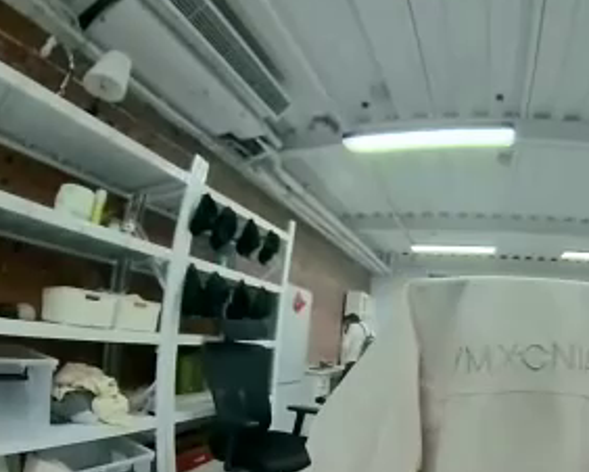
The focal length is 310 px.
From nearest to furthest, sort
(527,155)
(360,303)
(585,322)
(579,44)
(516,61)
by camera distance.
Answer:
(585,322)
(579,44)
(516,61)
(527,155)
(360,303)

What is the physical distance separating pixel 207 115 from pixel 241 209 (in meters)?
0.859

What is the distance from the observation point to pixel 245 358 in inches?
80.49

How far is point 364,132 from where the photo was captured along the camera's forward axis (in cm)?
230.9

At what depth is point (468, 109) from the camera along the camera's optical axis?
7.260ft

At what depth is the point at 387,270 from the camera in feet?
16.280

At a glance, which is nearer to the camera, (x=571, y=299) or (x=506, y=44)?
(x=571, y=299)

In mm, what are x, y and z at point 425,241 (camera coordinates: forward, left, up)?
(4450, -1879, -21)

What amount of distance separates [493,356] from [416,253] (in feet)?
15.842

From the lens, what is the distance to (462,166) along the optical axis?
2925 millimetres

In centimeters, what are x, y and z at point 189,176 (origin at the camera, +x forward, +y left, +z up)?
(187.7, 57.9, 33.0)

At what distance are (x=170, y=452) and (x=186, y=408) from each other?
27.8cm

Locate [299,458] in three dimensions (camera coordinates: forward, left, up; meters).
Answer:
(1.422, 0.052, -1.122)

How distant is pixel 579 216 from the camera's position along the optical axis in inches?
115.94

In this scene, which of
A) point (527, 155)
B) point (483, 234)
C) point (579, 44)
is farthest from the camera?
point (483, 234)

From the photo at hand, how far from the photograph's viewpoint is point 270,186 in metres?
3.318

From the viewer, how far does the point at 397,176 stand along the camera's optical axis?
345.0cm

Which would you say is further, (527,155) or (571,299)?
(527,155)

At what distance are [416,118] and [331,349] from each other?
3.434m

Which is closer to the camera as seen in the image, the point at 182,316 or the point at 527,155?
the point at 182,316

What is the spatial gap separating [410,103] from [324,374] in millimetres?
2858

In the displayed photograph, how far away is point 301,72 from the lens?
2.385 meters

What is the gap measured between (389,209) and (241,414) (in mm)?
3309
